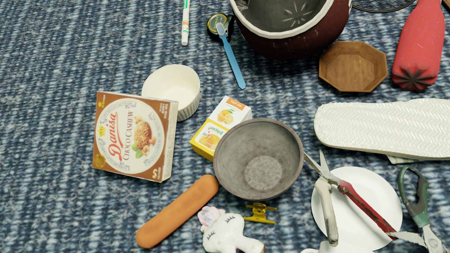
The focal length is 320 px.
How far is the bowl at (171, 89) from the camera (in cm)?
64.3
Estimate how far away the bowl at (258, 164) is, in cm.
53.7
